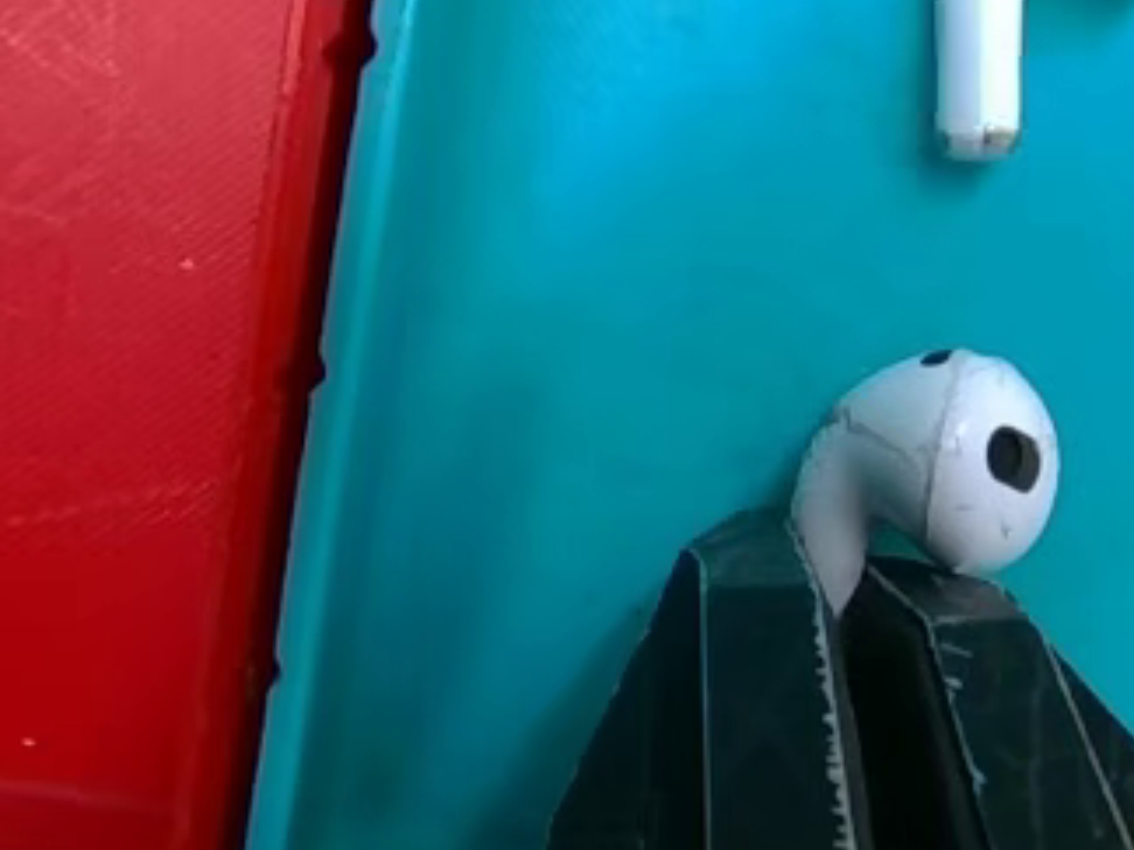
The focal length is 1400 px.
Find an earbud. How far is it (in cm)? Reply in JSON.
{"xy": [939, 449], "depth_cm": 8.7}
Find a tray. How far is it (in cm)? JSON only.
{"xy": [652, 197], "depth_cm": 9.4}
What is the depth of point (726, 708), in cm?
6.9
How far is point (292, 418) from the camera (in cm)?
8.5
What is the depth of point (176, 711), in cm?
9.1
